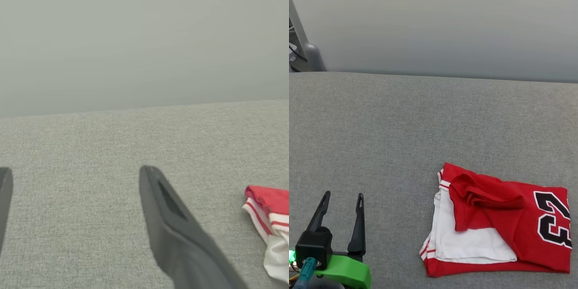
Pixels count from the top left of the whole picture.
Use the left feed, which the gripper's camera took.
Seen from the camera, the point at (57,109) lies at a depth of 71 centimeters.
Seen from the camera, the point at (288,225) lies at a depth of 25 centimeters.
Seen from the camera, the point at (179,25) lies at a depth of 64 centimeters.
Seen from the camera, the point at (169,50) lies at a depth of 66 centimeters.
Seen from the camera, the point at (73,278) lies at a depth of 22 centimeters.
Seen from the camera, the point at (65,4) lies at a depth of 59 centimeters.
